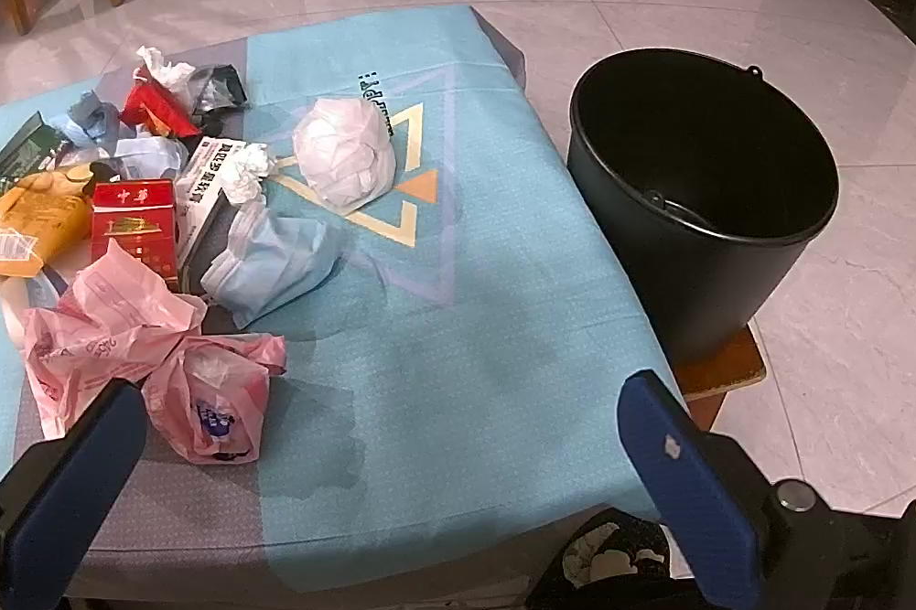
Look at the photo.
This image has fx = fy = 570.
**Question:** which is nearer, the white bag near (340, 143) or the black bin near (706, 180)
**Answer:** white bag

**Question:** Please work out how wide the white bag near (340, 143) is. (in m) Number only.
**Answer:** 0.064

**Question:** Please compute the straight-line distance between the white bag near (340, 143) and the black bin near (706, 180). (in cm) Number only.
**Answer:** 34.1

